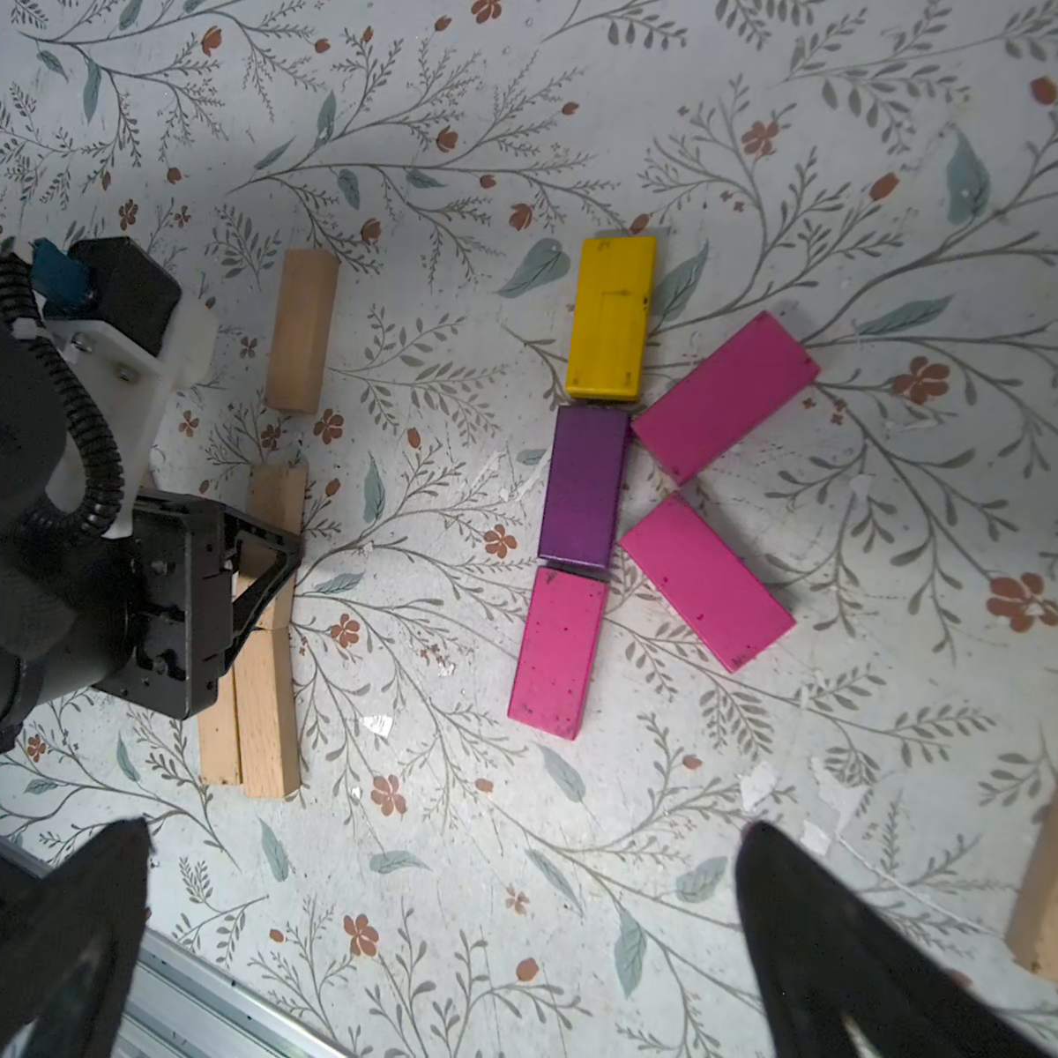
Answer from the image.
Need the slanted magenta block near <563, 619>'s length. (Unit: mm)

The longest measurement of the slanted magenta block near <563, 619> is around 60mm.

width of the yellow block near <616, 262> (mm)?

The physical width of the yellow block near <616, 262> comes out to 29mm.

I'd like to know the width of the slanted magenta block near <563, 619>. (Unit: mm)

To grasp the slanted magenta block near <563, 619>, the gripper must open about 29mm.

